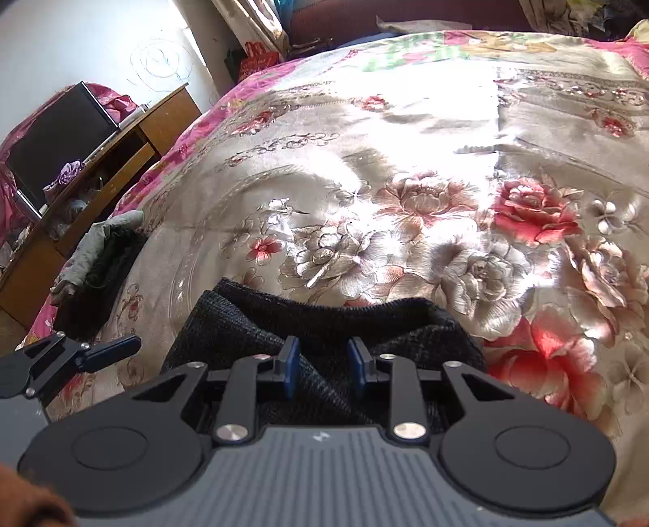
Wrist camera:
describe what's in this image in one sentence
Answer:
A black gripper is at a dark cloth on a bed with a shiny floral cover, with wooden furniture and a dark screen off to the left.
What distance is the spot near 324,324 from the camera at? [centimeters] Just the number.
Answer:
16.6
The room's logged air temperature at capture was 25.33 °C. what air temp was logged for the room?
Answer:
25.33 °C
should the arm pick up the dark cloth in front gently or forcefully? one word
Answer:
Gently
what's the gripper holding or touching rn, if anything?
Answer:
a dark woven cloth
